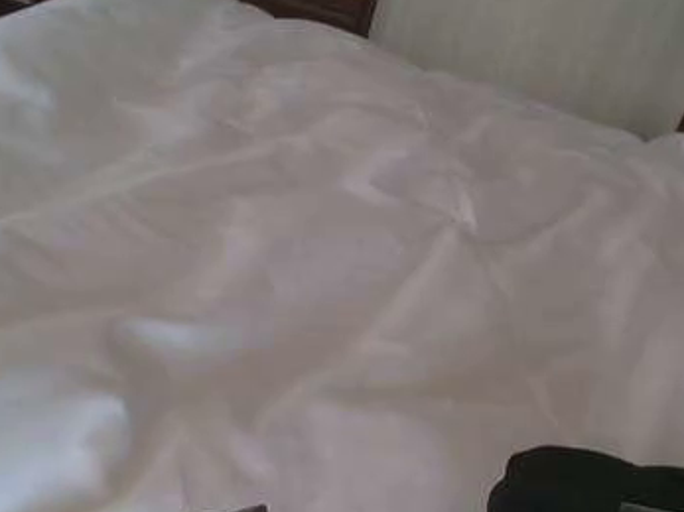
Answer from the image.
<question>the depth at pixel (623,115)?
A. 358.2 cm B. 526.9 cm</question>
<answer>A.</answer>
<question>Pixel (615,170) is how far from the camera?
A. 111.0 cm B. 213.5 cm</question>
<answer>A.</answer>
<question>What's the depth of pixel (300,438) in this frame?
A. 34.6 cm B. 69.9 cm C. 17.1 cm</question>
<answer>A.</answer>
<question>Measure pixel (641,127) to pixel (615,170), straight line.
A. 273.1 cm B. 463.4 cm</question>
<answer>A.</answer>
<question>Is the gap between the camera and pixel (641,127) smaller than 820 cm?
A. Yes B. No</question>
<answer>A.</answer>
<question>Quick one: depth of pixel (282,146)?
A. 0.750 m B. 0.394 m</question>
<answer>A.</answer>
